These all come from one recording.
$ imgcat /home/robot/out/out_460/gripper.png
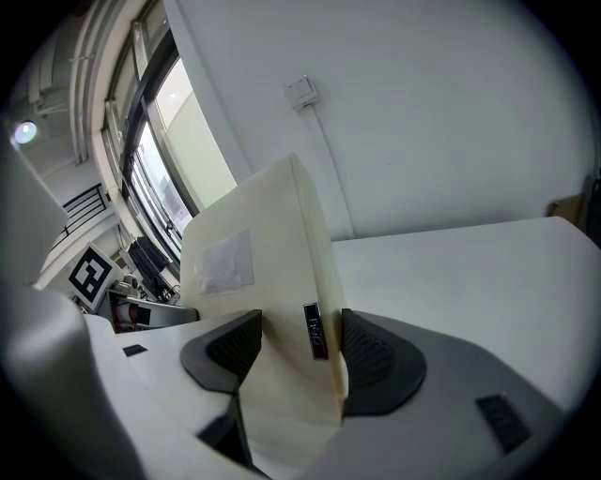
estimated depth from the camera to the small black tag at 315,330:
8.1 cm.
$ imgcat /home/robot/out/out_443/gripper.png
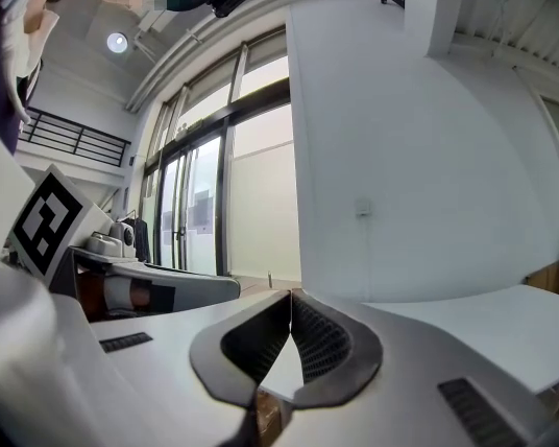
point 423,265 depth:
60.4 cm.
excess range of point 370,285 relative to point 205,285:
62.7 cm.
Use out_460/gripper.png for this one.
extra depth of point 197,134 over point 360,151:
40.1 cm.
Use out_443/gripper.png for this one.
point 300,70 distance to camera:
95.8 cm.
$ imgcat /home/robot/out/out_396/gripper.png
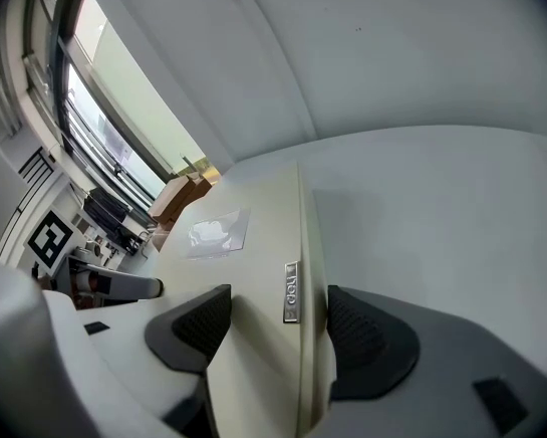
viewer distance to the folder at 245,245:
12.0 cm.
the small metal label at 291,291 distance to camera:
8.7 cm.
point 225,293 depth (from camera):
9.3 cm.
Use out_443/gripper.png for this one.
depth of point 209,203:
174.5 cm.
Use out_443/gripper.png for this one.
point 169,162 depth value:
232.1 cm.
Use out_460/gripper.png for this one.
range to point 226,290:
12.1 cm.
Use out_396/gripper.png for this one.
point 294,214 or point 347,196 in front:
Point 294,214.
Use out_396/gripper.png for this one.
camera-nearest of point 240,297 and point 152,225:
Point 240,297.
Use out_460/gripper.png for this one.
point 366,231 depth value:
49.3 cm.
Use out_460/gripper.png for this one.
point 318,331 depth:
8.0 cm.
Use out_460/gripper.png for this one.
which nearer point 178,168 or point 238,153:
Point 238,153.
